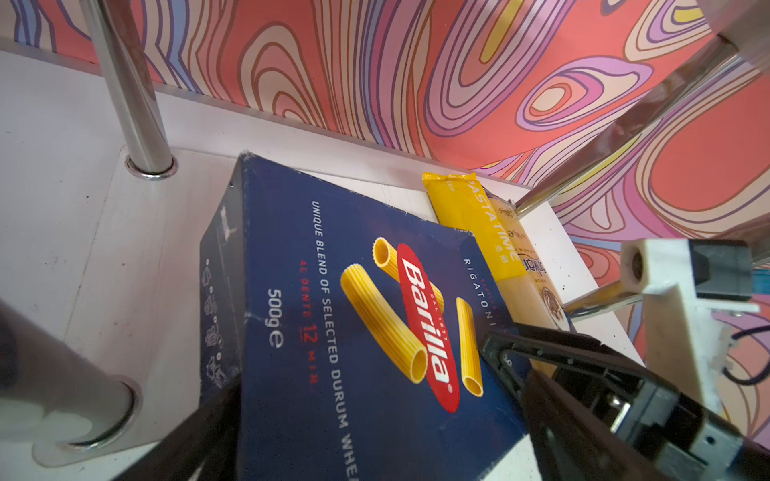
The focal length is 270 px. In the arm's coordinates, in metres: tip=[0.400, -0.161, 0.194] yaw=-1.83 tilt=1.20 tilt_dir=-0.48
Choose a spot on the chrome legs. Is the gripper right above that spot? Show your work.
Chrome legs: pixel (129, 91)
Spot straight below the gripper: (366, 398)
Gap right in the picture ≈ -0.146 m
Gap up in the picture ≈ 0.142 m
Picture right, in the arm's axes = (cos(yaw), sin(yaw)) = (cos(-1.83), sin(-1.83)) = (-0.256, -0.967)
Picture up, in the arm's axes = (-sin(yaw), cos(yaw)) = (0.967, -0.256)
Move = gap right · picture right + gap up · picture up = -0.146 · (-0.256, -0.967) + 0.142 · (0.967, -0.256) = (0.175, 0.105) m
Target = tip + move = (0.400, -0.161) + (0.175, 0.105) = (0.575, -0.056) m
Length of the move = √(0.175² + 0.105²) = 0.204 m
Lined up (within 0.02 m)? 0.204 ≥ 0.02, so no
